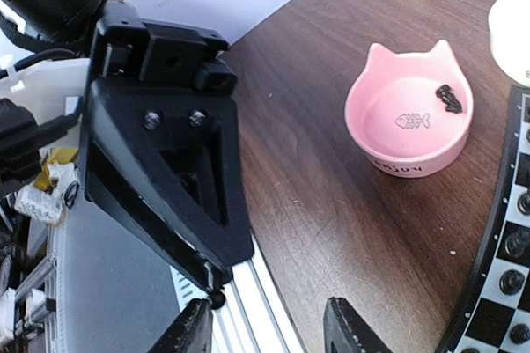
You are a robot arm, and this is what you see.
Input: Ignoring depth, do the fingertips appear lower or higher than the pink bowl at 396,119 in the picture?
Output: lower
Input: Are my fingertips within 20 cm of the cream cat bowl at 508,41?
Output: no
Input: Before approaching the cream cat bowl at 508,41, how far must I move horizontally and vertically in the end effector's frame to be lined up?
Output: 25.4 cm right; 10.5 cm up
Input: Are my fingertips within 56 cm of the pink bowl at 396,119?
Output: yes
